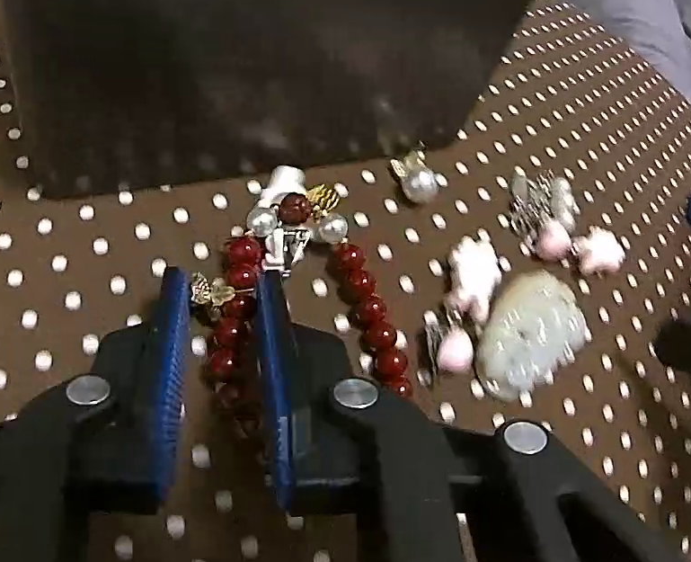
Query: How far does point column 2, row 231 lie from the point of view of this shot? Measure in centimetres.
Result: Roughly 12.4 cm from the viewpoint.
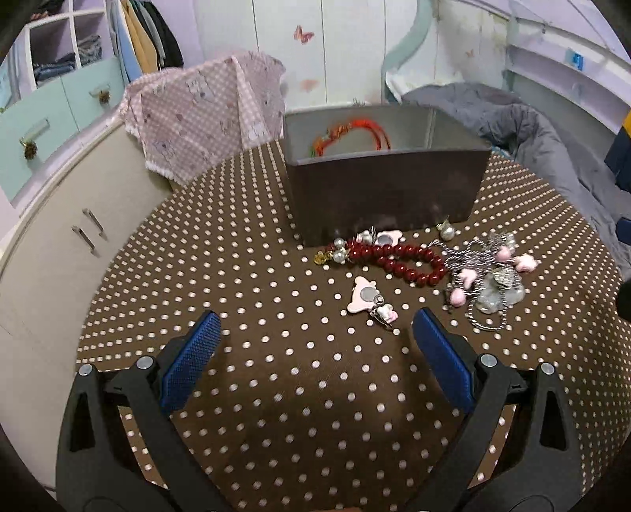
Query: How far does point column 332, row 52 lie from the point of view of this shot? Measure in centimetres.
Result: Roughly 115.7 cm from the viewpoint.
